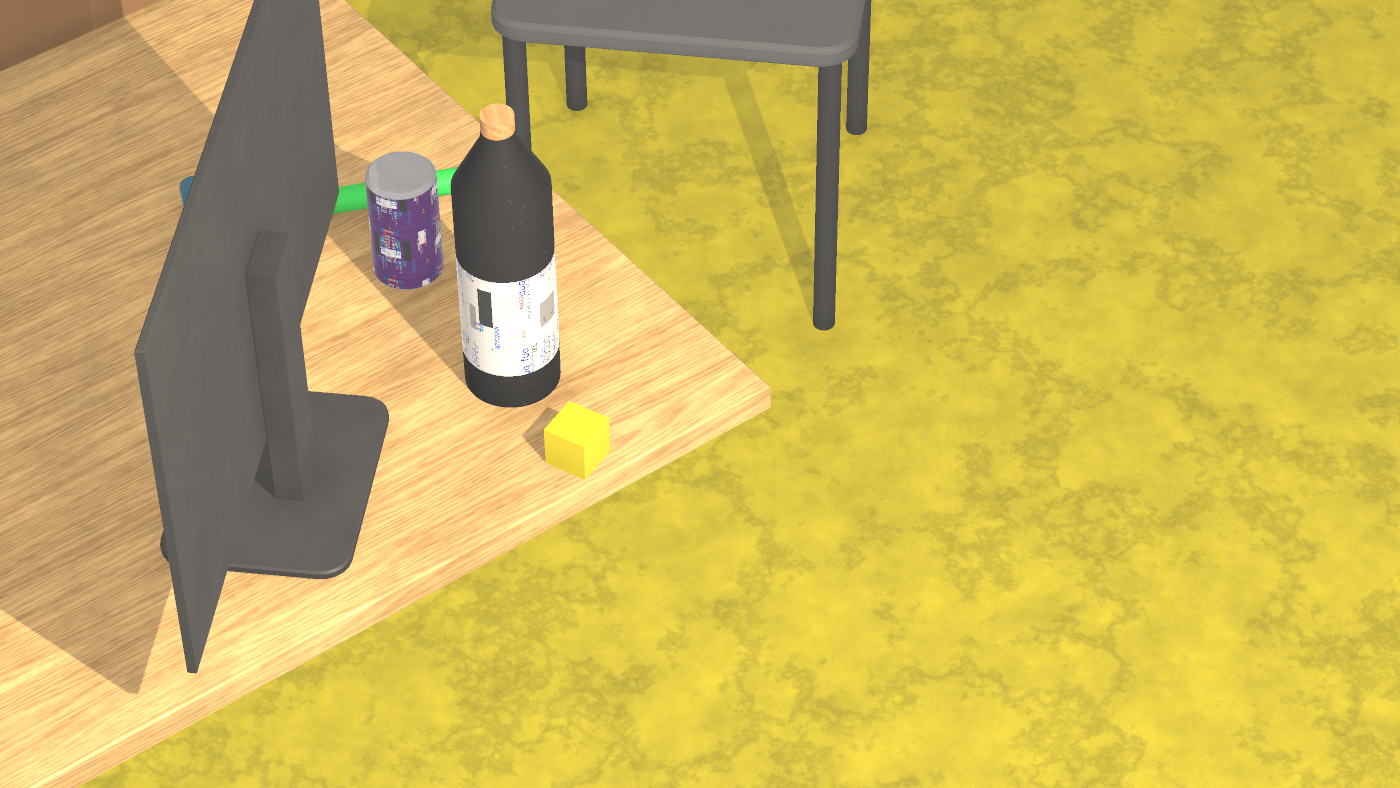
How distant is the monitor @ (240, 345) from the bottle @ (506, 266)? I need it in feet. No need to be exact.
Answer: 1 foot.
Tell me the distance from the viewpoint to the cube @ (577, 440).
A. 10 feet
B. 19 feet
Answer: A
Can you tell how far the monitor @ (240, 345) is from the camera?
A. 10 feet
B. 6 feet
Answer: A
